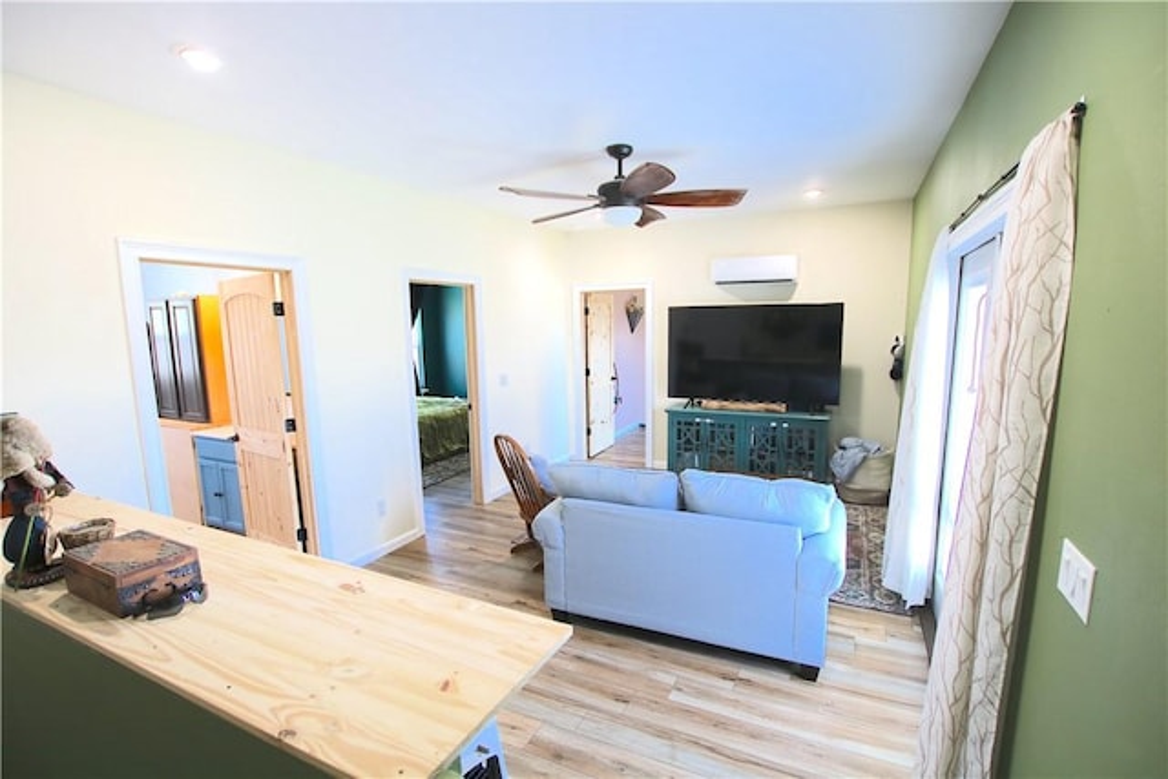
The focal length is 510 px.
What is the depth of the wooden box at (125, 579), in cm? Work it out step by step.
Edges: (69, 591), (200, 562)
True size ≈ 30.6 cm
Apparent size = √((200 − 69)² + (591 − 562)²) = 134 px
Distance from the camera = focal length × true size ÷ apparent size = 510 × 30.6 ÷ 134 = 116.5 cm
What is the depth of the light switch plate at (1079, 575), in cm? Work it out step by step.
Edges: (1064, 538), (1088, 623)
True size ≈ 18.6 cm
Apparent size = √((1088 − 1064)² + (623 − 538)²) = 88 px
Distance from the camera = focal length × true size ÷ apparent size = 510 × 18.6 ÷ 88 = 107.8 cm
